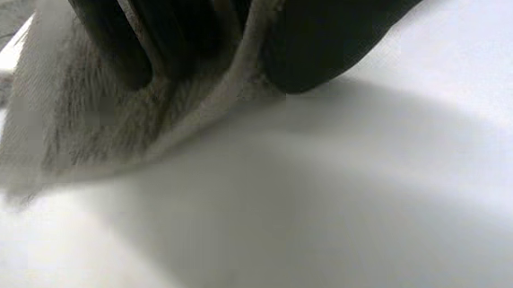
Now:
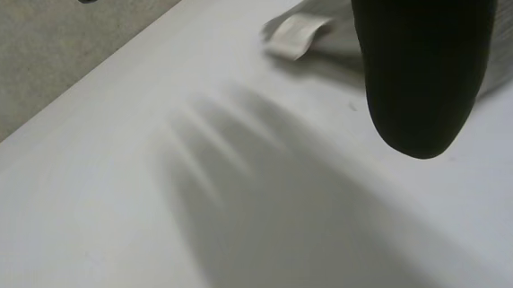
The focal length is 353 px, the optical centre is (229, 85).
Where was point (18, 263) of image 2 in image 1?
out of view
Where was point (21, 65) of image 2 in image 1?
out of view
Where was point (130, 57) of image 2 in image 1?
out of view
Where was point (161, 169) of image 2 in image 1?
out of view
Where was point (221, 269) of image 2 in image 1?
out of view
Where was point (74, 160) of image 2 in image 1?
out of view
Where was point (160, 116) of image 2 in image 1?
out of view
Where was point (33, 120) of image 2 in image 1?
out of view
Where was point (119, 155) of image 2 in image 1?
out of view
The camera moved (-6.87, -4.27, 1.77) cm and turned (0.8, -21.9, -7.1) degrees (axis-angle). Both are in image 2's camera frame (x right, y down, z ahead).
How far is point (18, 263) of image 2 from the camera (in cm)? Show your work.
In image 1: out of view, so can't triangulate
Estimated depth: about 28.7 cm
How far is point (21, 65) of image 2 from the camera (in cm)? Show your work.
In image 1: out of view, so can't triangulate
Estimated depth: about 58.9 cm
